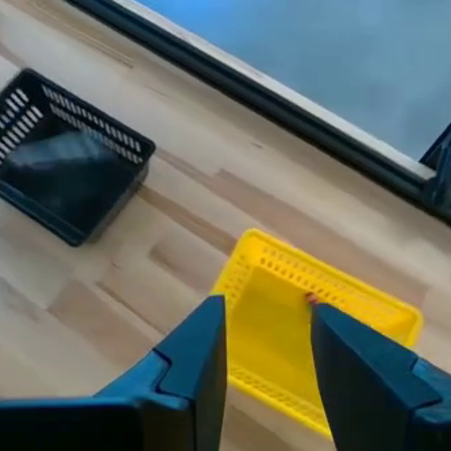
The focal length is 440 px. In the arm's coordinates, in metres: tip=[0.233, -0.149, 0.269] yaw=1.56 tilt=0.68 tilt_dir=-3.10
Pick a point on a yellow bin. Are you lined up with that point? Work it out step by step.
Yellow bin: at (274, 332)
Going straight down, the gripper lands at: (265, 369)
Gap right in the picture ~ 0.010 m
Gap up in the picture ~ 0.031 m
Picture right, in the arm's axes = (cos(yaw), sin(yaw)) = (cos(1.56), sin(1.56)) = (0.011, 1.000)
Picture up, in the arm's axes = (-sin(yaw), cos(yaw)) = (-1.000, 0.011)
Move = gap right * picture right + gap up * picture up = 0.010 * (0.011, 1.000) + 0.031 * (-1.000, 0.011) = (-0.031, 0.010) m
New position = tip + move = (0.233, -0.149) + (-0.031, 0.010) = (0.202, -0.139) m
Length of the move = sqrt((-0.031)**2 + 0.010**2) = 0.033 m
Lined up (within 0.02 m)? 0.033 >= 0.02, so no
